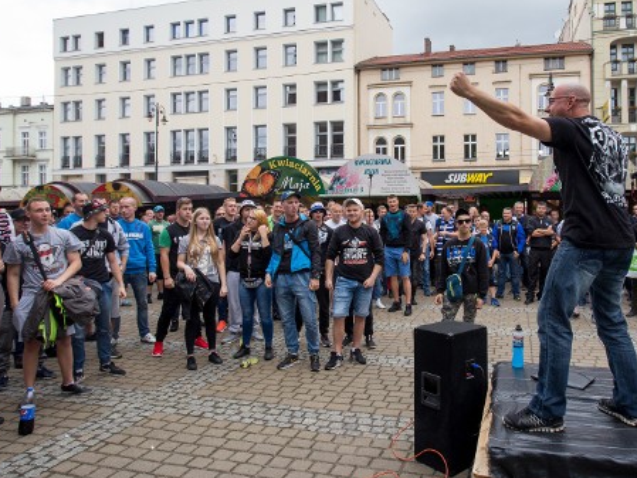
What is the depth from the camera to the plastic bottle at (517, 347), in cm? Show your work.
Opposite edges: (517, 324), (517, 370)
Real size across the line of sight ≈ 37.7 cm
Size in pixels = 370 - 324 = 46 px
Focal length ≈ 530 px
Distance from the camera = focal length * real size / size in pixels = 530 * 37.7 / 46 = 434.4 cm
